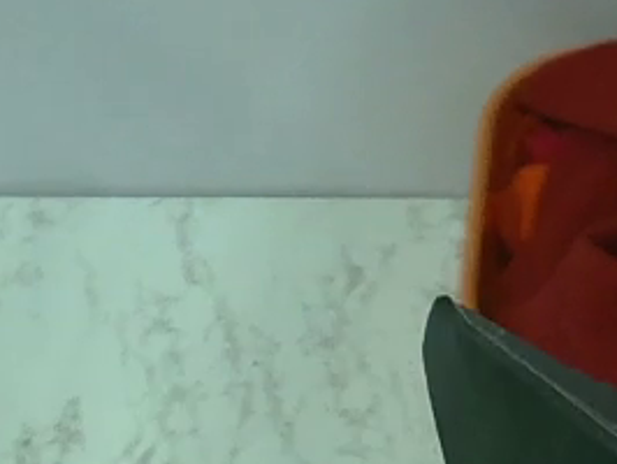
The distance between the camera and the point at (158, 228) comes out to 0.855 metres.
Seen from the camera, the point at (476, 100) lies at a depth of 0.711 metres.
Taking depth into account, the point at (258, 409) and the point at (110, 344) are 0.155 metres apart.
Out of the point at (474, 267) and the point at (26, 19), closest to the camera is the point at (474, 267).
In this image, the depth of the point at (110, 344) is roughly 0.787 metres.
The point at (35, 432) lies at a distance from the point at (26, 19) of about 0.347 metres.
